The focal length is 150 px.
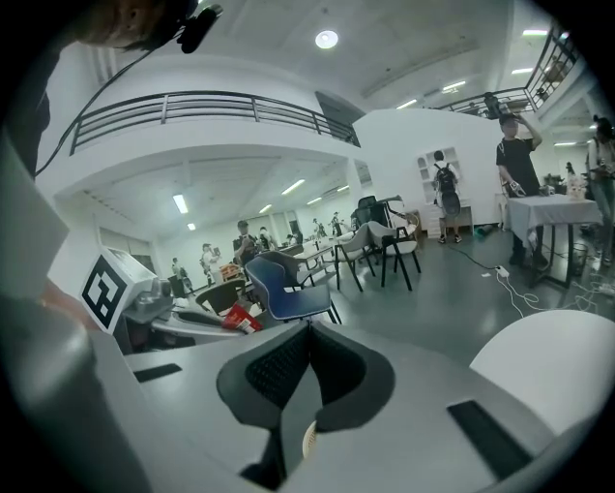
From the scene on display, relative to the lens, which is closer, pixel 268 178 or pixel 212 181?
pixel 212 181

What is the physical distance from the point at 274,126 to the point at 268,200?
327.3 cm

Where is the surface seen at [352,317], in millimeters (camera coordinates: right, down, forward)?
(459, 724, 1362)

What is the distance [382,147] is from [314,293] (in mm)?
4440

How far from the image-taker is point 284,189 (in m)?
4.776

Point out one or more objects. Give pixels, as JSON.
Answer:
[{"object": "wrapper", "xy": [240, 320]}]

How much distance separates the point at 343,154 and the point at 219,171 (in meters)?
2.987

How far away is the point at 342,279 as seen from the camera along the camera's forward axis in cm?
232.2

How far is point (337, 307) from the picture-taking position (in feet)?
5.297

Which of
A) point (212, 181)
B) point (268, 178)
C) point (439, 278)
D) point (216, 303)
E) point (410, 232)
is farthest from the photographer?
point (268, 178)

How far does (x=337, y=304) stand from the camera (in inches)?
65.72

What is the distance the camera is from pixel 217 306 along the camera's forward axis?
4.050ft

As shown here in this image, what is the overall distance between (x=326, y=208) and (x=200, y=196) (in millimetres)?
4551

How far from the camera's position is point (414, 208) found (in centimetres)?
331.7

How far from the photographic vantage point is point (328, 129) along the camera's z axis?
3.501 m

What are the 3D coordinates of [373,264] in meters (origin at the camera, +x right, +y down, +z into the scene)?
(1.219, 0.339, 2.516)

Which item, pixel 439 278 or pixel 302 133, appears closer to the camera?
pixel 439 278

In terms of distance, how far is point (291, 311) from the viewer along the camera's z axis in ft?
3.280
